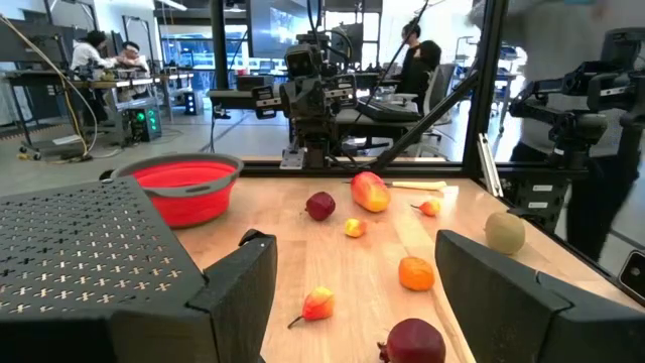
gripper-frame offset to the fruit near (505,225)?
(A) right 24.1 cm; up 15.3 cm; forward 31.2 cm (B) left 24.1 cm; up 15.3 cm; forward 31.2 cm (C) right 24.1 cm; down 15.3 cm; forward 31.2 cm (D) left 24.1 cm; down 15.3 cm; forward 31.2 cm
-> (C) right 24.1 cm; down 15.3 cm; forward 31.2 cm
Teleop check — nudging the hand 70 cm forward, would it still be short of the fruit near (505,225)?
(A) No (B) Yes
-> (A) No
